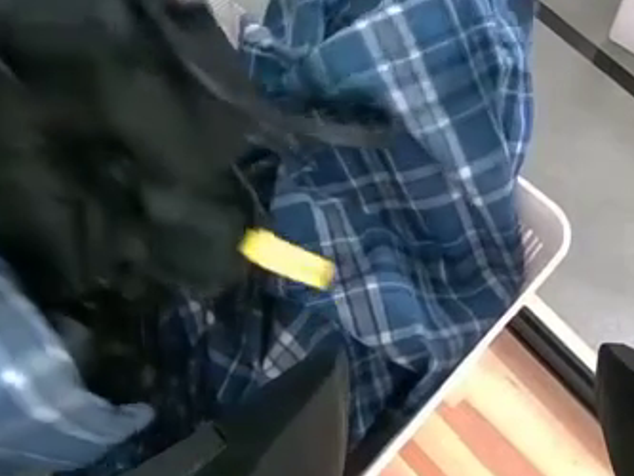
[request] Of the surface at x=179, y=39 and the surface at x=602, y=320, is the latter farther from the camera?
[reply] yes
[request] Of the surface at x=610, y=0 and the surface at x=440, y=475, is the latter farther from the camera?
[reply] no
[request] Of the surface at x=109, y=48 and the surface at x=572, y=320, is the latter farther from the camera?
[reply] yes
